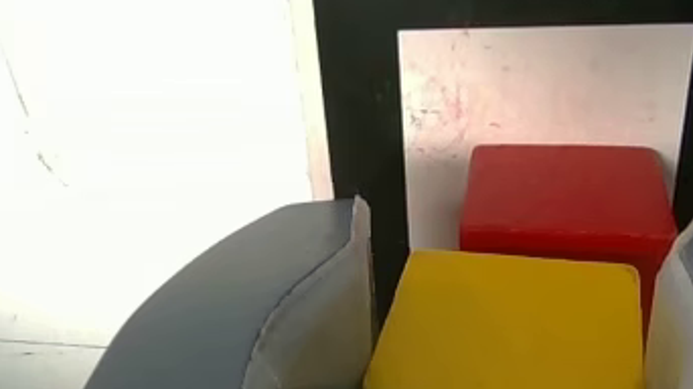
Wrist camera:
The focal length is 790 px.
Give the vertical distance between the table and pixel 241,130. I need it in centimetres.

About 0.0 cm.

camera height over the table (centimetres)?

About 17.1 cm.

